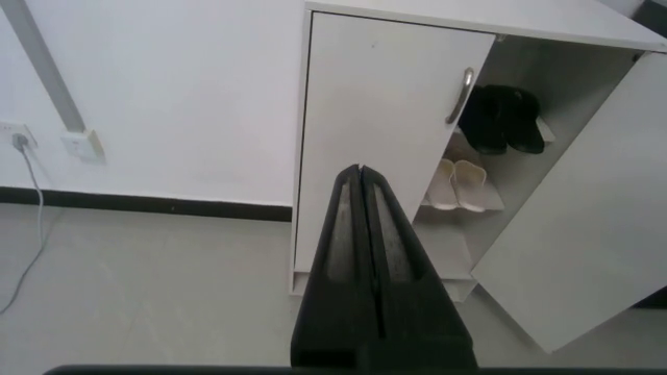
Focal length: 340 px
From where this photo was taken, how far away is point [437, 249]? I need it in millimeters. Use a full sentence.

The estimated depth of point [437, 249] from the camera is 946 mm.

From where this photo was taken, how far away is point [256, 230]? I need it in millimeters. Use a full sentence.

The estimated depth of point [256, 230] from the camera is 1060 mm.

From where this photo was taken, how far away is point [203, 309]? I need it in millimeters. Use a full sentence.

The estimated depth of point [203, 309] from the camera is 885 mm.

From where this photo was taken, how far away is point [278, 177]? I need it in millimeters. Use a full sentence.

The estimated depth of point [278, 177] from the camera is 973 mm.

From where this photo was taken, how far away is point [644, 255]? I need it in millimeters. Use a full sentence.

The estimated depth of point [644, 255] from the camera is 558 mm.

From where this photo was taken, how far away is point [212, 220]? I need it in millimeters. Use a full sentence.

The estimated depth of point [212, 220] from the camera is 1064 mm.

